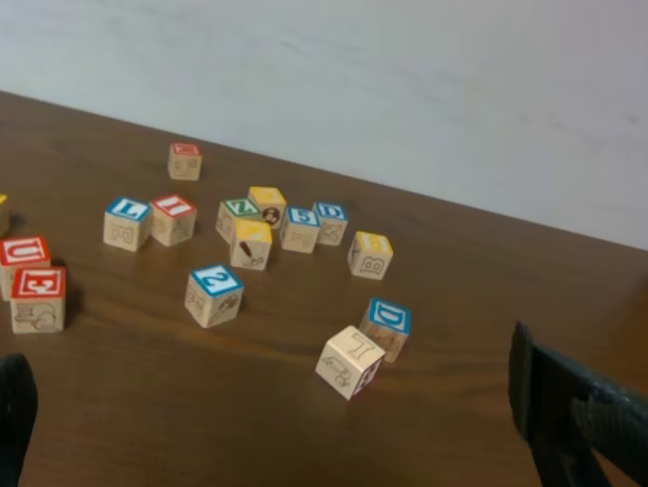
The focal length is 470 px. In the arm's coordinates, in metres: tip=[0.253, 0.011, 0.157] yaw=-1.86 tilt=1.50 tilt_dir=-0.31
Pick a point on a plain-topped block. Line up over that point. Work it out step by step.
Plain-topped block: pixel (348, 362)
Where the gripper would land: below the picture
Gap right in the picture: about 0.081 m
Gap up in the picture: about 0.158 m
Picture right, in the arm's axes = (cos(yaw), sin(yaw)) = (cos(-1.86), sin(-1.86)) = (-0.285, -0.958)
Picture up, in the arm's axes = (-sin(yaw), cos(yaw)) = (0.958, -0.285)
Move = gap right * picture right + gap up * picture up = 0.081 * (-0.285, -0.958) + 0.158 * (0.958, -0.285) = (0.128, -0.123) m
Target = tip + move = (0.253, 0.011) + (0.128, -0.123) = (0.381, -0.112) m
Distance to move = sqrt(0.128^2 + (-0.123)^2) = 0.178 m
Already lined up (within 0.02 m)? 0.178 >= 0.02, so no
